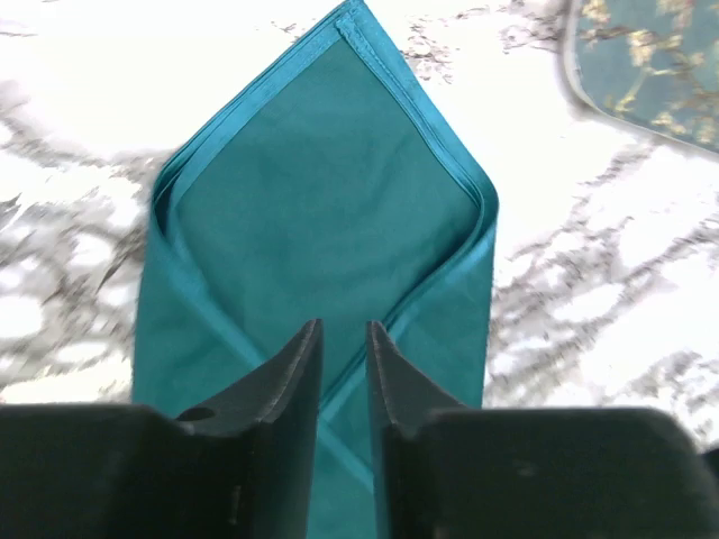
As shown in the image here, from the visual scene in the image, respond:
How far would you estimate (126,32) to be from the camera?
0.196 metres

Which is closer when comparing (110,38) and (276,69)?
(110,38)

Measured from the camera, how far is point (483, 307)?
0.287m

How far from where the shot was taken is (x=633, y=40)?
305 millimetres

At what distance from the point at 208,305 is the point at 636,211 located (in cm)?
32.8

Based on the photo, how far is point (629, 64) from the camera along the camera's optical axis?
1.007 ft

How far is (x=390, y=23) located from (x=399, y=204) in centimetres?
10.0

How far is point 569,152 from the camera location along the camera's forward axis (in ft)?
1.013

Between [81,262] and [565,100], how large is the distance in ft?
1.014

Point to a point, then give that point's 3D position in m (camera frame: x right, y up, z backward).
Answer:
[353,23], at (-0.005, 0.133, -0.231)

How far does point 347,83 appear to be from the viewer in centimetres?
23.7

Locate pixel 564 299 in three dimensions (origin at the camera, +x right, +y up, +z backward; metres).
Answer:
(0.154, -0.019, -0.334)

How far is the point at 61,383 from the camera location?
8.37 inches

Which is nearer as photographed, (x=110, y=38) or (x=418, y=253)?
(x=110, y=38)

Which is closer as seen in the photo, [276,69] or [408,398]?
[408,398]

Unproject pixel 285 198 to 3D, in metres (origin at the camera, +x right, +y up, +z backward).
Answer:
(-0.041, 0.041, -0.236)

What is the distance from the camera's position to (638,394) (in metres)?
0.394

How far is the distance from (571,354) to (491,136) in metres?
0.186
